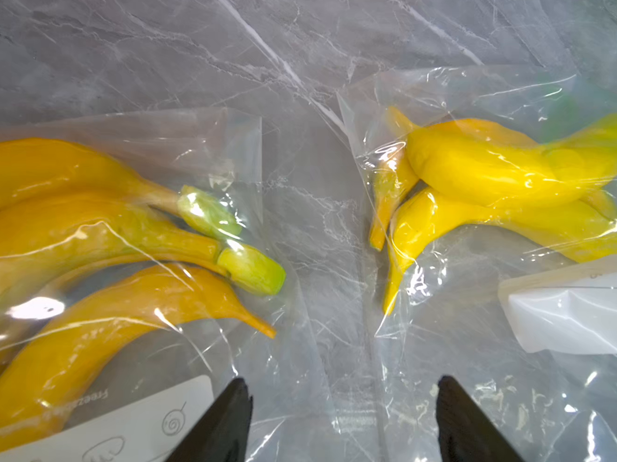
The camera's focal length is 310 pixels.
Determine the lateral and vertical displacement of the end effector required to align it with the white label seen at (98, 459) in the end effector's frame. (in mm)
97 millimeters left / 48 millimeters down.
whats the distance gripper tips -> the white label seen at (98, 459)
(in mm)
109 millimeters.
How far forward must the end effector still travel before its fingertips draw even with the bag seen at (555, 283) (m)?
0.069 meters.
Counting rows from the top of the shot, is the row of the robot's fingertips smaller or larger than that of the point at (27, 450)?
Smaller.
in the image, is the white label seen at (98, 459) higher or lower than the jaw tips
Lower.
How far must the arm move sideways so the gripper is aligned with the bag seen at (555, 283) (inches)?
4.3 inches right.
